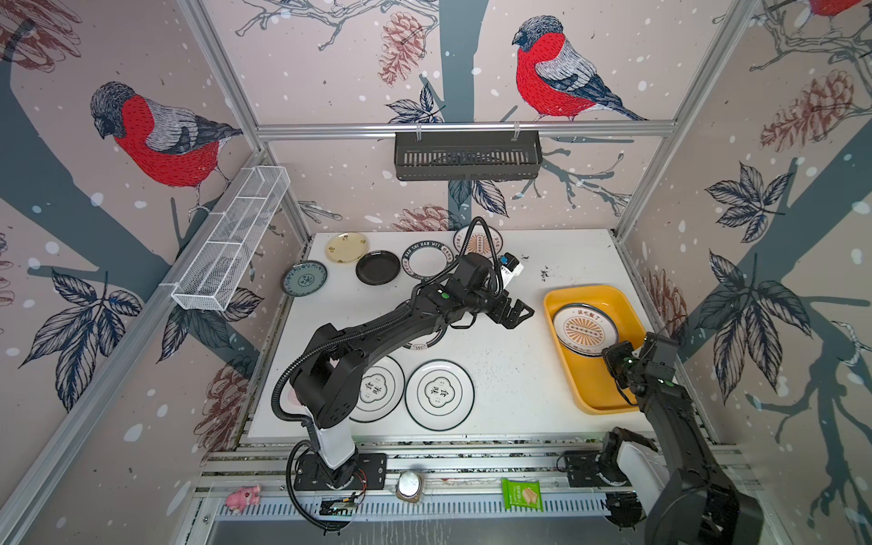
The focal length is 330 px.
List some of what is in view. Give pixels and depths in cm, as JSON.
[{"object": "far green lettered rim plate", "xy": [423, 260], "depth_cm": 114.1}, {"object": "black small plate", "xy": [375, 267], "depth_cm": 111.4}, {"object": "black hanging wire basket", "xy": [418, 156], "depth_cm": 95.5}, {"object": "yellow small plate", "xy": [342, 247], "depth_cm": 118.6}]
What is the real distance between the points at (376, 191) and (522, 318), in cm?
67.8
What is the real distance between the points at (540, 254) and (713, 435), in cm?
67.3
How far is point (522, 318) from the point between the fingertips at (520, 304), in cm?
6.4
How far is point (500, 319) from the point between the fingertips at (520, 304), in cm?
11.0
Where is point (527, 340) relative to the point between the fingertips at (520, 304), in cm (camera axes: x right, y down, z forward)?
5.2, 12.4, 15.1
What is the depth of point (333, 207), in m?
1.177
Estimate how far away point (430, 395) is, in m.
0.852
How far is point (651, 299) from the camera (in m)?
1.096
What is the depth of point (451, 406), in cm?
83.4
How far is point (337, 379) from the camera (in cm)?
45.2
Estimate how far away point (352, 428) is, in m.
0.799
